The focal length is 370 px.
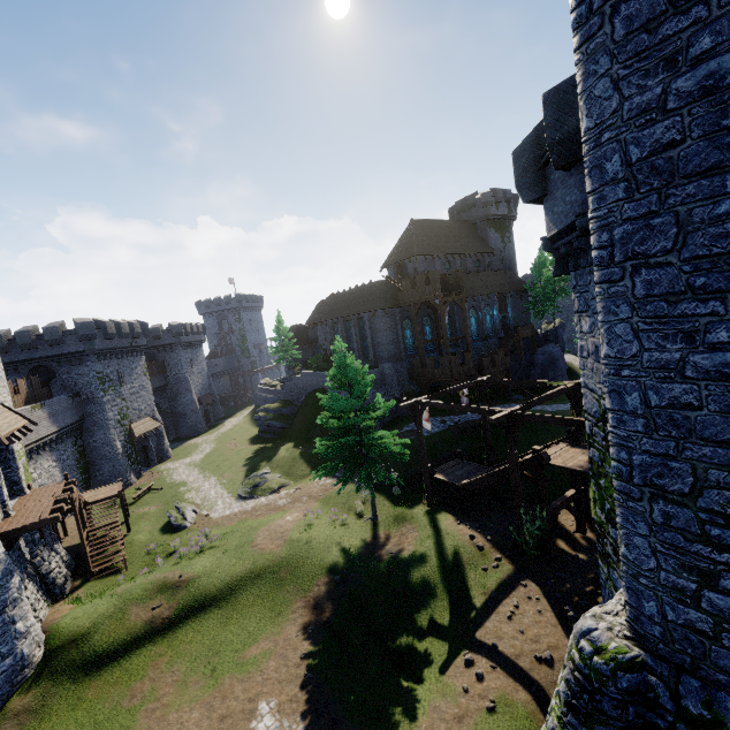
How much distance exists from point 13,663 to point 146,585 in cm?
511

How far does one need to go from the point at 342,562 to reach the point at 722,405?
17649 millimetres

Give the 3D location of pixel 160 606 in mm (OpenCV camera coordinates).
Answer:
(-9660, 11390, 17413)

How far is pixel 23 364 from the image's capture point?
3520 centimetres

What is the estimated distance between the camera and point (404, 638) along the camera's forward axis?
14409 millimetres

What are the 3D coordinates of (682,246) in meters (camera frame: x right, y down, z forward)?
(4.35, -1.62, 5.06)

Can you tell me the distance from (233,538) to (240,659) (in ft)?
29.4

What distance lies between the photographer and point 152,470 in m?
42.1

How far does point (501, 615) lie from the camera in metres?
14.0

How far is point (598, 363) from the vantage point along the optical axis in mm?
10969

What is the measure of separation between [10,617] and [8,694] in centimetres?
258

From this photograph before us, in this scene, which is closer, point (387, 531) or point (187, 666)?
point (187, 666)

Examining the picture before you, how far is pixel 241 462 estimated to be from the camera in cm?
3996

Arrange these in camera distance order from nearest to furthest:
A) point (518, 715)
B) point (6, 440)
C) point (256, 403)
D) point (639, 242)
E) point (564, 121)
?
1. point (639, 242)
2. point (564, 121)
3. point (518, 715)
4. point (6, 440)
5. point (256, 403)

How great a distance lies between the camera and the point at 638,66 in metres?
5.07

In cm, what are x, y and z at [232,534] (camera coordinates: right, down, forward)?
(-860, 1096, 2381)

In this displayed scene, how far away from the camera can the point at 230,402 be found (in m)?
76.7

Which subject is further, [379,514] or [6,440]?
[379,514]

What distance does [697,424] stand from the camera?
5300mm

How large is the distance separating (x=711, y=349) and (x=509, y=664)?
479 inches

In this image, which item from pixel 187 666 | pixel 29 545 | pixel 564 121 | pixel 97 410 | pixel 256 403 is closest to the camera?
pixel 564 121

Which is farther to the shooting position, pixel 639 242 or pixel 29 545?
pixel 29 545

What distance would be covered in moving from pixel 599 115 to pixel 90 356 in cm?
4318
